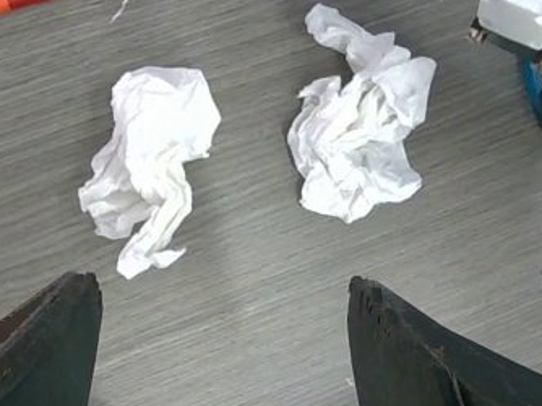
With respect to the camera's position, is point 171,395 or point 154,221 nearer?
point 154,221

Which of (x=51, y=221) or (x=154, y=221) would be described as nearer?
(x=154, y=221)

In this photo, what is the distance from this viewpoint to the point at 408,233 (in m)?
0.307

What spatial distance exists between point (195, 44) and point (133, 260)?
103mm

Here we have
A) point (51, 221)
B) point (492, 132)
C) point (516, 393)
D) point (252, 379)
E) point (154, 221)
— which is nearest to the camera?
point (516, 393)

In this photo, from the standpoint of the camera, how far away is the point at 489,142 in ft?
1.030

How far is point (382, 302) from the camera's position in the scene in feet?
0.417

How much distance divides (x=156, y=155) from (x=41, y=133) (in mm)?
60

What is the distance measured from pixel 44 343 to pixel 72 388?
0.95 inches

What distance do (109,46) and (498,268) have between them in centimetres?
21.2

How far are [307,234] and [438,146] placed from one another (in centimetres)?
7.6

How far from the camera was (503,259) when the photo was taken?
31.8 centimetres

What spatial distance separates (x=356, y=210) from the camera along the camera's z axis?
0.938 ft

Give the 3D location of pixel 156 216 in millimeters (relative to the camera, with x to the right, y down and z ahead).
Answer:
(-43, 5, 239)

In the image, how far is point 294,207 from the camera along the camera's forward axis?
294 mm

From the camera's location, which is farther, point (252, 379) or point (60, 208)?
point (252, 379)

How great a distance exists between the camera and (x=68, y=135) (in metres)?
0.270

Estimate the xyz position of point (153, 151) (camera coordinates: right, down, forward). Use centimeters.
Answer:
(-4.6, -2.0, 24.5)

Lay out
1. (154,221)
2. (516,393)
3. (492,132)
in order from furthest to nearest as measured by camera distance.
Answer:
(492,132), (154,221), (516,393)

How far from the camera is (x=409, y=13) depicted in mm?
302

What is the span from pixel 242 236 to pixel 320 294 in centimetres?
4.6

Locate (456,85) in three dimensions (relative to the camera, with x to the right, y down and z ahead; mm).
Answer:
(88, -56, 309)

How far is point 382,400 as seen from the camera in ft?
0.397
